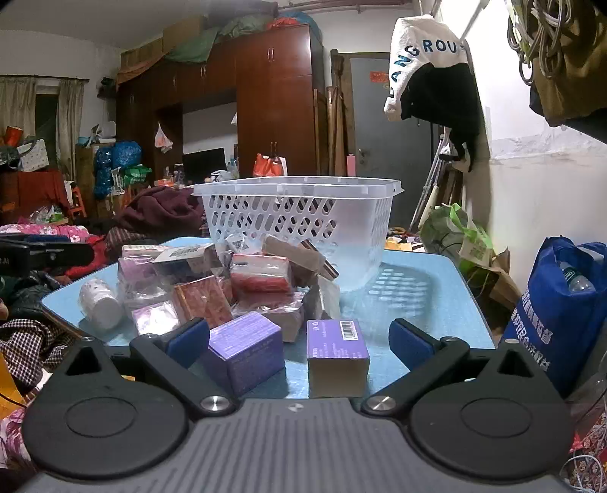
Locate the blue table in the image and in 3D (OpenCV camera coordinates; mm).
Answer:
(417, 303), at (135, 59, 306)

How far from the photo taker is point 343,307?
310mm

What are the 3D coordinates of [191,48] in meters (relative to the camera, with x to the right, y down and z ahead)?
(-1.201, -2.238, 2.328)

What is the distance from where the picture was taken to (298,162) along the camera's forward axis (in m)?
2.492

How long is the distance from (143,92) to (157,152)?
0.851 meters

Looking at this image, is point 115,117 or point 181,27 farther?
point 115,117

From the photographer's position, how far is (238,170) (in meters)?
2.693

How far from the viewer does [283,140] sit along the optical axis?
2.464 metres

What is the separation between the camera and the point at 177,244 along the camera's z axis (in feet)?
1.876

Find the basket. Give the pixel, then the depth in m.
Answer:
[300,224], 0.331 m

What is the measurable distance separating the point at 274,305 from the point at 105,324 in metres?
0.189

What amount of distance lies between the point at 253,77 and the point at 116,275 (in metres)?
2.592

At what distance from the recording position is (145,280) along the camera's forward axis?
0.885ft

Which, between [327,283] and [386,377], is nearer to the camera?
[386,377]

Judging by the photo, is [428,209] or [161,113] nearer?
[428,209]

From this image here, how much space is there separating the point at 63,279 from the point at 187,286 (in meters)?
1.072

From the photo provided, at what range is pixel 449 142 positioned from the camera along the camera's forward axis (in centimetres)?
123.4

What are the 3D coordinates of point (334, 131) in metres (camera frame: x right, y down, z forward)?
(0.325, -1.218, 2.633)

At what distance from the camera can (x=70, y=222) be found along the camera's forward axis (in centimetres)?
234.1
